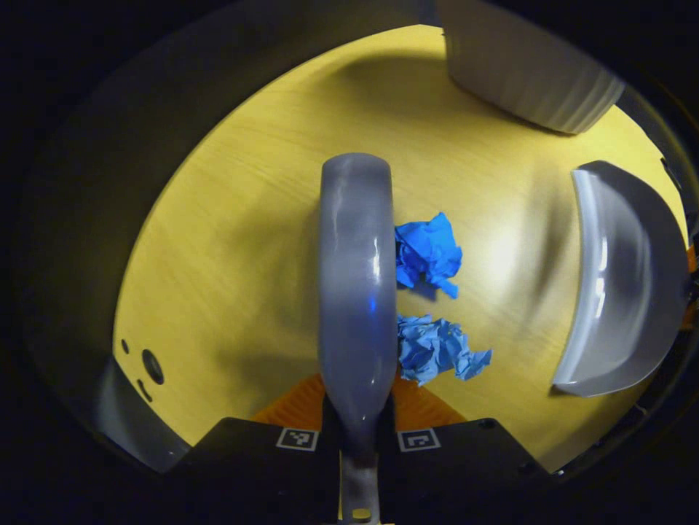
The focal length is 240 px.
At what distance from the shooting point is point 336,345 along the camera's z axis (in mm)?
98

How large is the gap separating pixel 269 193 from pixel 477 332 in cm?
20.0

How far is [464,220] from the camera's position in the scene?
0.15 m

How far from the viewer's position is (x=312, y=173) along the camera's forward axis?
17.2 centimetres

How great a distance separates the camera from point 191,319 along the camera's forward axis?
177 mm

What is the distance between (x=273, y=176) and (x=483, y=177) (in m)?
0.17

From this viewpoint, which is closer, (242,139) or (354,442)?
(354,442)

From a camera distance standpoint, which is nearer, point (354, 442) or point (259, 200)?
point (354, 442)

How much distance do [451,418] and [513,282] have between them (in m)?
0.12

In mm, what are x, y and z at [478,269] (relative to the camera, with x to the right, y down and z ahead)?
(89, 5, 144)

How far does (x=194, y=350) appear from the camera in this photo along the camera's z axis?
0.17m

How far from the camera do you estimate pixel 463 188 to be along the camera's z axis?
15.1 centimetres

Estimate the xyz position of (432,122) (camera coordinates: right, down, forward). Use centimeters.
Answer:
(7.1, -14.0, 16.1)

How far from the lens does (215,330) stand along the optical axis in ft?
0.56

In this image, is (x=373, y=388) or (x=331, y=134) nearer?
(x=373, y=388)

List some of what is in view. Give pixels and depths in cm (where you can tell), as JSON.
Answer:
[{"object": "darker blue wad", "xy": [429, 251]}, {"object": "lighter blue wad", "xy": [437, 348]}, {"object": "yellow desktop", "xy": [245, 219], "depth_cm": 17.7}]

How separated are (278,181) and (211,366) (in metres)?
0.20

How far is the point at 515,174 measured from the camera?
145mm
